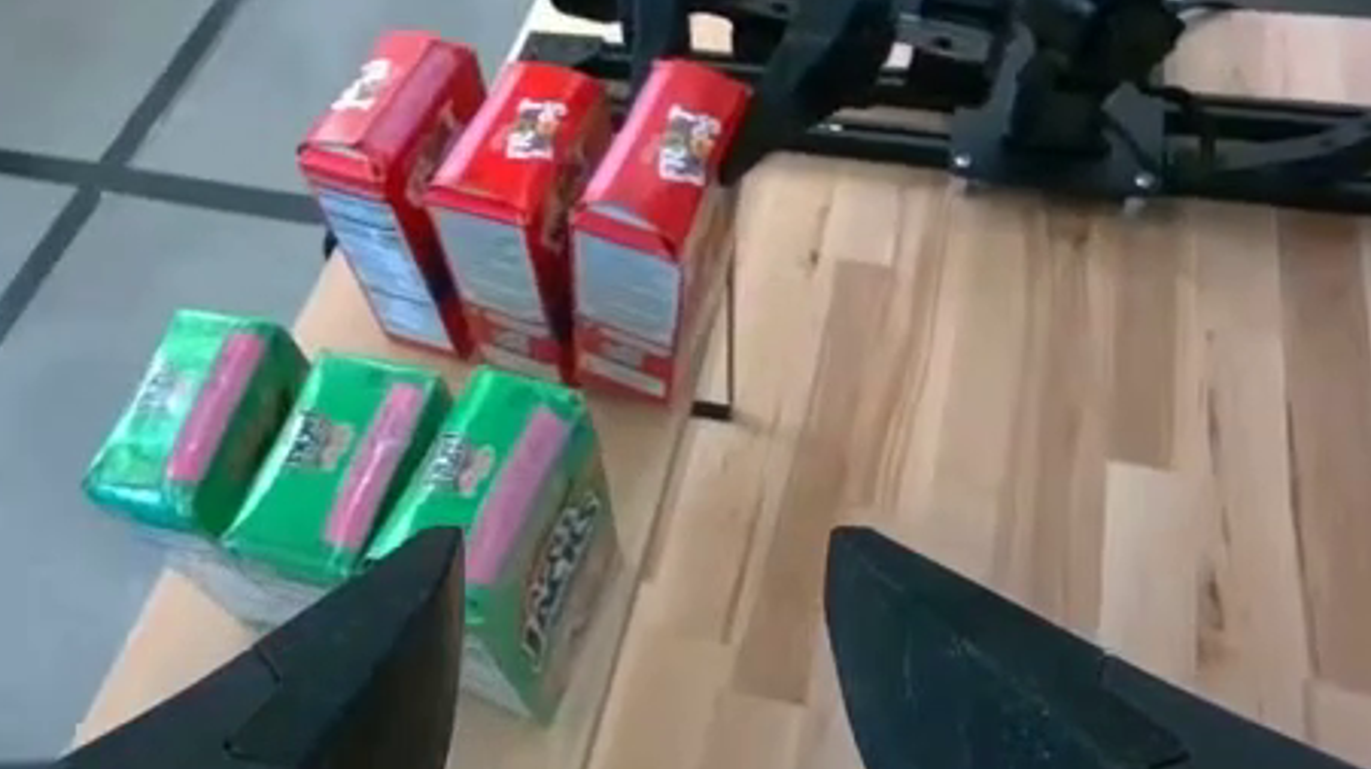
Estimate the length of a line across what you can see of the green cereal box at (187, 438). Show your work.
Real size ≈ 7.1 cm
Edges: (144, 523), (249, 321)
Size in pixels = √((249 − 144)² + (523 − 321)²) = 228 px
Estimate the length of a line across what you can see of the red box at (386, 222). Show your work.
Real size ≈ 13.1 cm
Edges: (383, 329), (393, 32)
Size in pixels = √((393 − 383)² + (329 − 32)²) = 297 px
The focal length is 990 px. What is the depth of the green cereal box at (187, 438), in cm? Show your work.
Depth = focal length × real size / size in pixels = 990 × 7.1 / 228 = 30.8 cm
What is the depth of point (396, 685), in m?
0.08
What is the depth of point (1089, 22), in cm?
52.5
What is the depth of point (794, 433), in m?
0.58
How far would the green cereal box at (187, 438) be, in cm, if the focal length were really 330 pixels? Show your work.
Depth = focal length × real size / size in pixels = 330 × 7.1 / 228 = 10.3 cm
